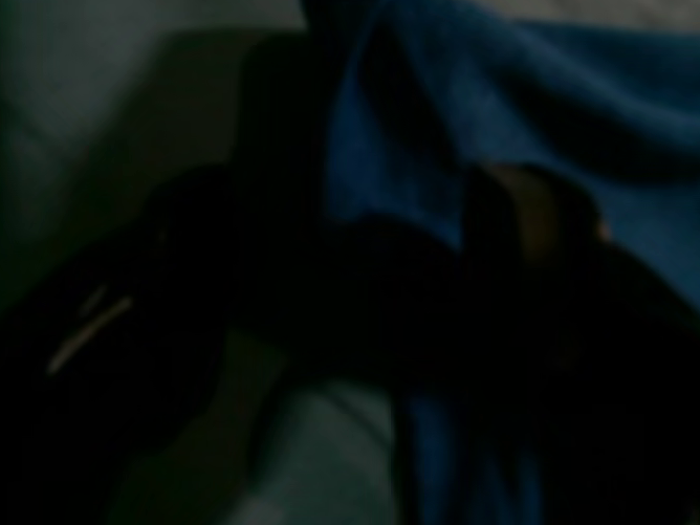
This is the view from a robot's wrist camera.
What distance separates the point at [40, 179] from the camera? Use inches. 4 inches.
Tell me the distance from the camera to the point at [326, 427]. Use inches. 5 inches.
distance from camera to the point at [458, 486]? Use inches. 5 inches.
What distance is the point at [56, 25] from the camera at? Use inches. 4 inches.
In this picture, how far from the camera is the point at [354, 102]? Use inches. 5 inches.
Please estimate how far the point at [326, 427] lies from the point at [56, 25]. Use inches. 4 inches.
